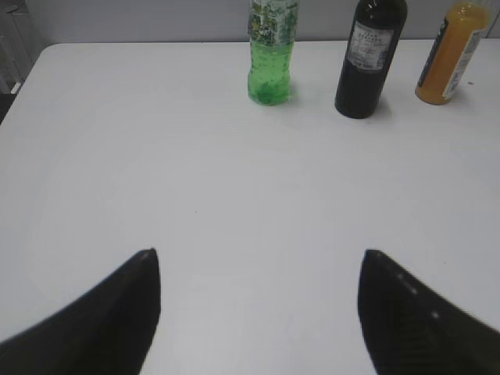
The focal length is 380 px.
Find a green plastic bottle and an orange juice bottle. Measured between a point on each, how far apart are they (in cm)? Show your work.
Green plastic bottle: pixel (272, 55), depth ≈ 48.0 cm
Orange juice bottle: pixel (450, 55), depth ≈ 49.2 cm
Difference across the image ≈ 22.7 cm
Depth difference = 49.2 − 48.0 = 1.2 cm
Total distance = √(difference across the image² + depth difference²) = √(22.7² + 1.2²) = 22.7 cm
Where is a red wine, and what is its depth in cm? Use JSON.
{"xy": [371, 58], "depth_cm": 44.6}
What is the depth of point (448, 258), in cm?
36.1
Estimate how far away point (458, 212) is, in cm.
40.1
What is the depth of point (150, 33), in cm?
63.7
